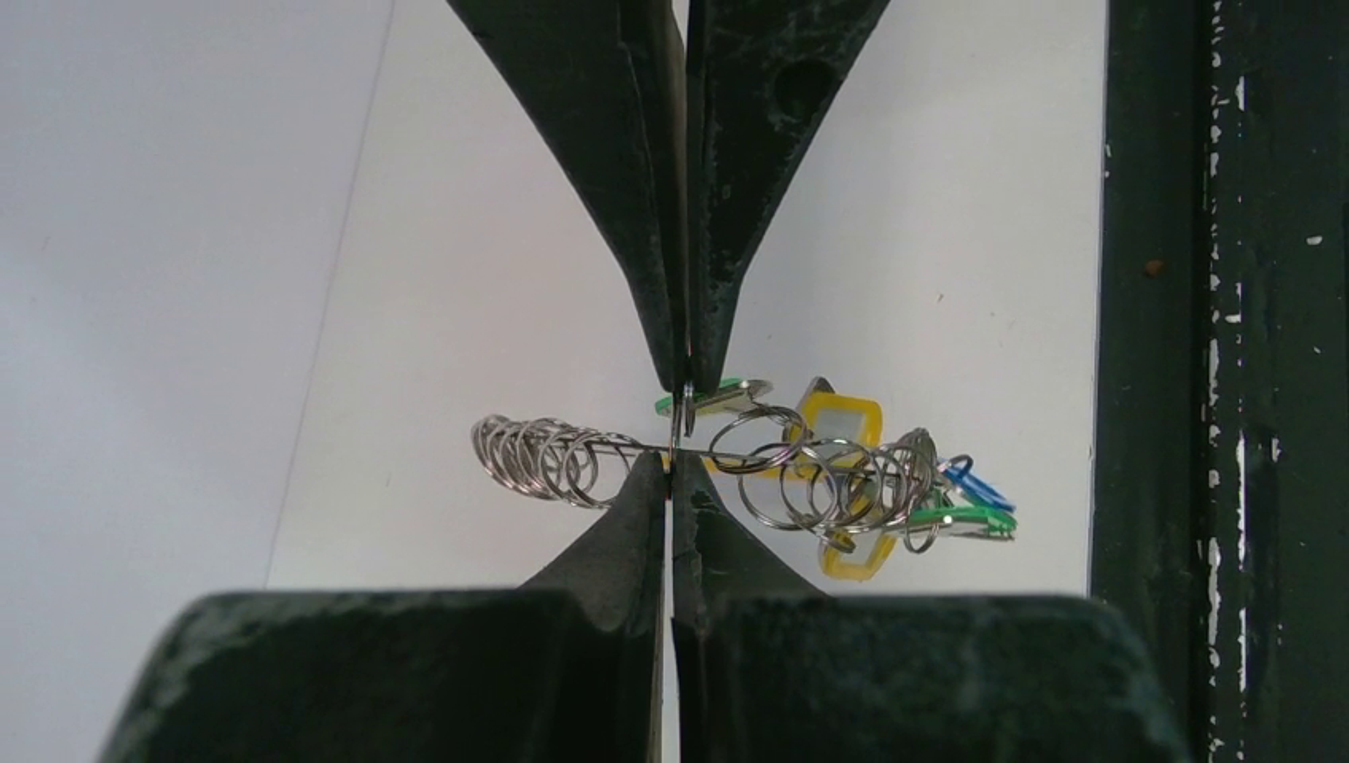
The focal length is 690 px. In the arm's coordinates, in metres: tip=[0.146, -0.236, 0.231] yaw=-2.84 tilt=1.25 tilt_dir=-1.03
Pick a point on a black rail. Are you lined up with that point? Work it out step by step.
Black rail: pixel (1209, 318)
Spot straight below the gripper: (945, 531)
Error right in the image ≈ 0.115 m
Error up in the image ≈ 0.078 m
Image right, in the arm's axes = (cos(yaw), sin(yaw)) = (cos(-2.84), sin(-2.84)) = (-0.955, -0.297)
Image up, in the arm's axes = (-sin(yaw), cos(yaw)) = (0.297, -0.955)
Move = error right × image right + error up × image up = 0.115 × (-0.955, -0.297) + 0.078 × (0.297, -0.955) = (-0.087, -0.109) m
Target = tip + move = (0.146, -0.236) + (-0.087, -0.109) = (0.059, -0.345) m
Length of the move = √((-0.087)² + (-0.109)²) = 0.139 m
Lined up (within 0.02 m)? 0.139 ≥ 0.02, so no
